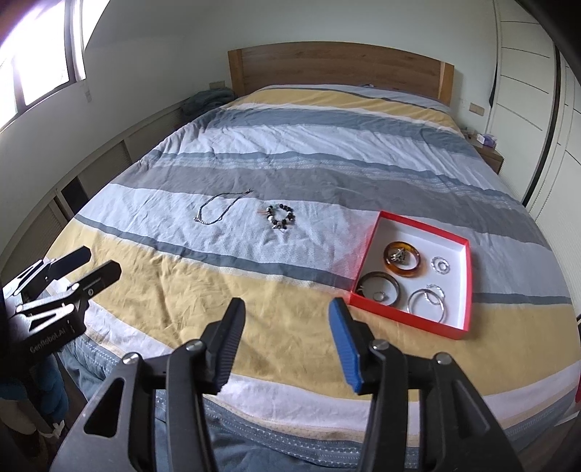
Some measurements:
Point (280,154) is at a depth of 683 millimeters.
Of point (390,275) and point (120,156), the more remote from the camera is point (120,156).
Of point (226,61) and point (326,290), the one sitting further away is point (226,61).
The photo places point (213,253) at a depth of 412 millimeters.
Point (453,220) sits 426 millimeters from the camera.
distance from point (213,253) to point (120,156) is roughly 1426 millimeters
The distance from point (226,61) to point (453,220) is 2053 millimeters.
